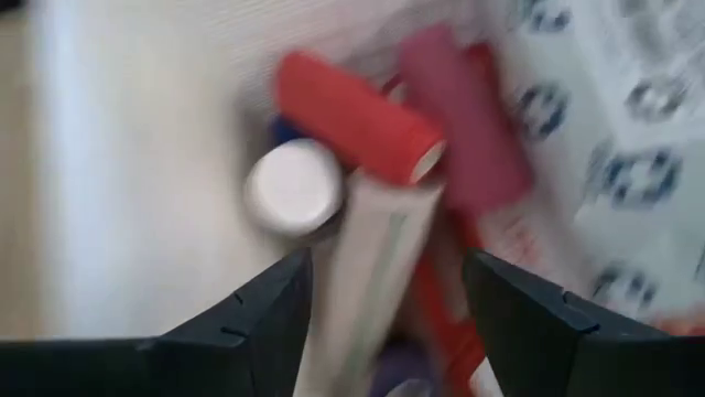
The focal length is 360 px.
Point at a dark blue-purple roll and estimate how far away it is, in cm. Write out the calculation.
Pixel: (408, 378)
Edges: (376, 369), (434, 369)
Size in pixels = 434 - 376 = 58 px
Physical size ~ 3.5 cm
Distance from the camera = focal length * physical size / size in pixels = 360 * 3.5 / 58 = 21.7 cm
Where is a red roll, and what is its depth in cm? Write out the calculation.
Pixel: (382, 138)
Edges: (335, 151), (374, 88)
Size in pixels = sqrt((374 - 335)**2 + (151 - 88)**2) = 74 px
Physical size ~ 4.0 cm
Distance from the camera = focal length * physical size / size in pixels = 360 * 4.0 / 74 = 19.5 cm
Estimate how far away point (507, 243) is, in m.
0.215
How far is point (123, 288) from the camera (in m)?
0.292
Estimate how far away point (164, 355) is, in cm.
3.7
